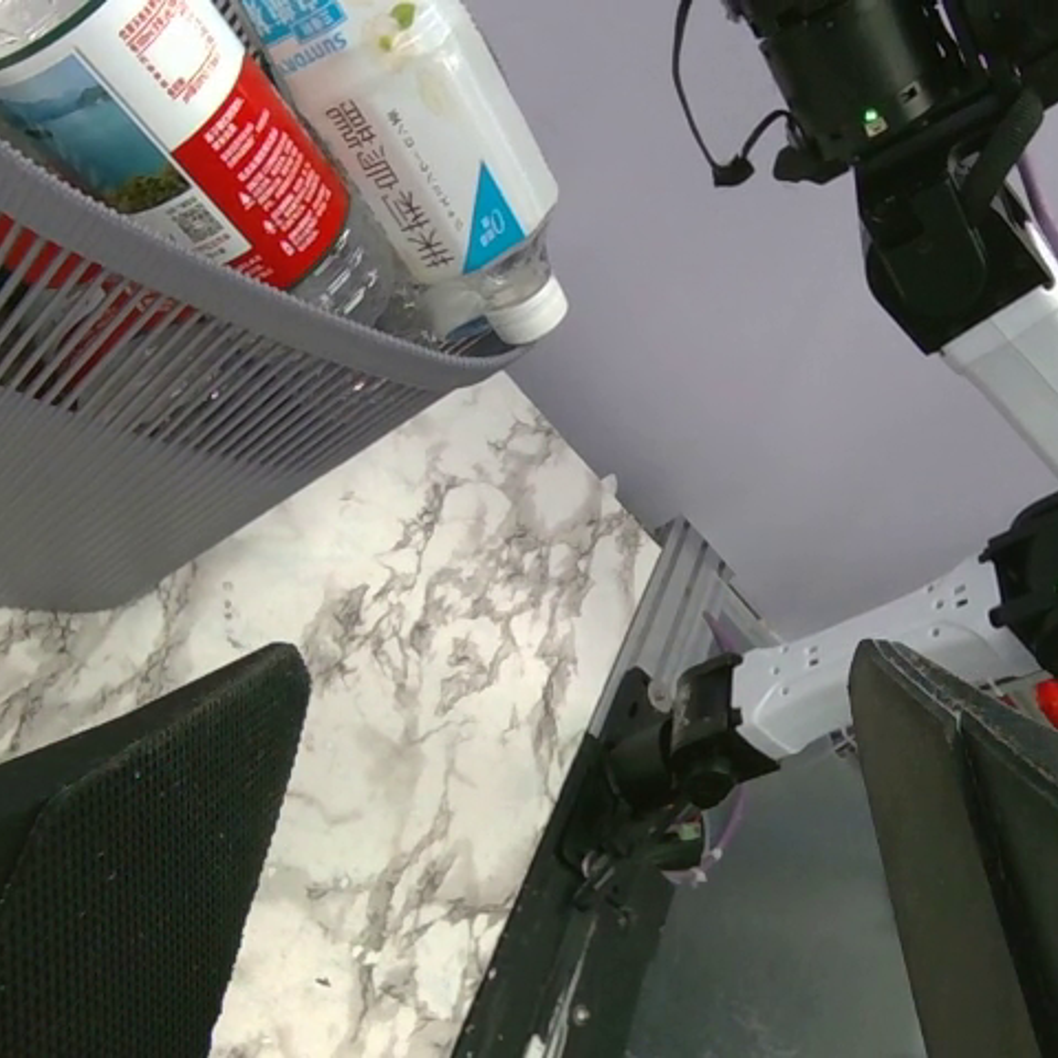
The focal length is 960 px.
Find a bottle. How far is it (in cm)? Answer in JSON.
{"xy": [382, 65], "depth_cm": 28.3}
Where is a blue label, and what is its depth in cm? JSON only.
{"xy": [499, 232], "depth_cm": 32.1}
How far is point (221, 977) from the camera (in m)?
0.119
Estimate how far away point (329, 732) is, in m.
0.582
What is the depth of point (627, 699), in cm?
79.9
